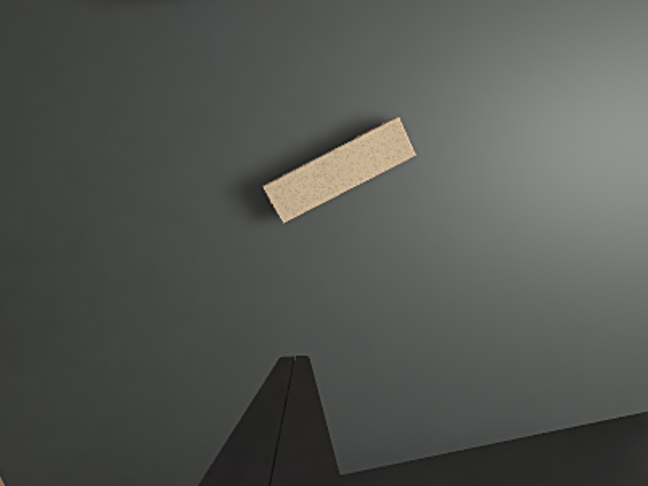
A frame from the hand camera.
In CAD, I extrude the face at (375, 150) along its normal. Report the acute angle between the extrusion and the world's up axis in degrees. 0
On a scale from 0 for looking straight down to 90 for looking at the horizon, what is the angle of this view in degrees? 16
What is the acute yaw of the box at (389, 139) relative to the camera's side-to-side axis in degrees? 28
